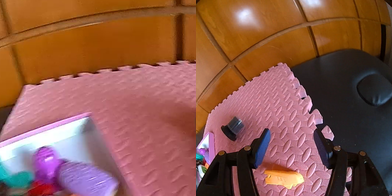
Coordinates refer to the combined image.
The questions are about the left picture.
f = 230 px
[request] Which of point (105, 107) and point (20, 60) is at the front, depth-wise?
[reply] point (105, 107)
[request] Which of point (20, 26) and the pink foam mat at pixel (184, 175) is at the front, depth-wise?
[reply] the pink foam mat at pixel (184, 175)
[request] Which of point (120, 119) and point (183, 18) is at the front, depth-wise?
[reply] point (120, 119)
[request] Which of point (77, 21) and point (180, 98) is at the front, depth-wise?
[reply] point (180, 98)
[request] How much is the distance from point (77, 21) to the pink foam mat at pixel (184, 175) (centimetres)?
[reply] approximately 38.4 centimeters
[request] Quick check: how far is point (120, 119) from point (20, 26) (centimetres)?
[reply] approximately 32.1 centimeters
